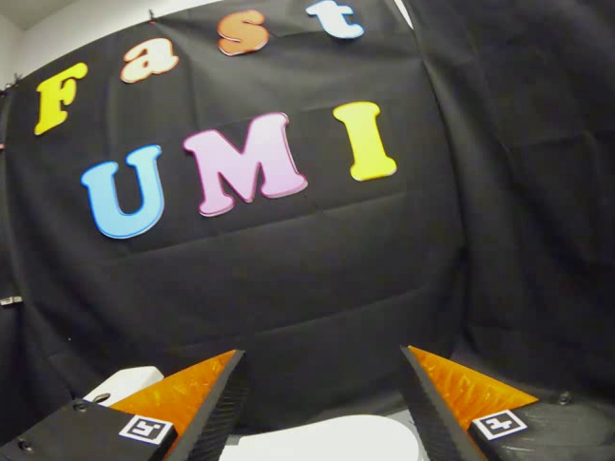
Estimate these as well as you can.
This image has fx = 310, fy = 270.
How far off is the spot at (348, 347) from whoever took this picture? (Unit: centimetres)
96.3 cm
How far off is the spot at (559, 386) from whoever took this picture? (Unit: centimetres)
61.4 cm
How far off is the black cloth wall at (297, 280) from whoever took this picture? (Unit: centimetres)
94.9 cm
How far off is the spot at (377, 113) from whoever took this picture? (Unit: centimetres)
104.9 cm
